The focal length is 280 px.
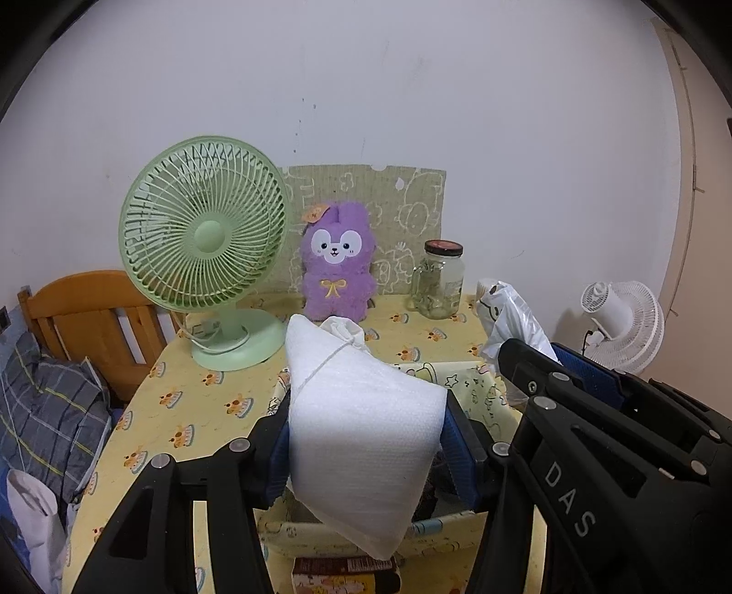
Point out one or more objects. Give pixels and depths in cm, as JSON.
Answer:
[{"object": "plush", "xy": [337, 262], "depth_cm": 48.0}, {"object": "white pouch", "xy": [362, 439], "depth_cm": 8.6}]

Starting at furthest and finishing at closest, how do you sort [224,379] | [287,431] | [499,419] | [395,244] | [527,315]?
[395,244] > [224,379] > [499,419] > [527,315] > [287,431]

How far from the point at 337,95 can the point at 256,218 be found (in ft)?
1.100

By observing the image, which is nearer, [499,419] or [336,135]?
[499,419]

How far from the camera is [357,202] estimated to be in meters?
0.509

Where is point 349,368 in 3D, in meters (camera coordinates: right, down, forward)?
(-0.007, 0.018, 0.102)

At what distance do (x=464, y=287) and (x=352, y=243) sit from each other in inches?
11.97

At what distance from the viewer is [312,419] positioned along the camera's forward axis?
3.43 inches

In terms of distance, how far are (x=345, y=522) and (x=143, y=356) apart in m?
0.818

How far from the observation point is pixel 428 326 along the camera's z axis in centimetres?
51.3

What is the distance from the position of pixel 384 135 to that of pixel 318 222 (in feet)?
0.718

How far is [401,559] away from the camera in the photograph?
17.2cm

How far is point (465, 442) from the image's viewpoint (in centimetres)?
7.7

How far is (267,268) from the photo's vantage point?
356 millimetres

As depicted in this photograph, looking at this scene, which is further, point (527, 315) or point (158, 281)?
point (158, 281)

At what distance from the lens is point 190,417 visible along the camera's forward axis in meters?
0.296

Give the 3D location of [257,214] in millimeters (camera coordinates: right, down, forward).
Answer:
(-132, -124, 299)

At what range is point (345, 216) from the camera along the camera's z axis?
49.8 cm
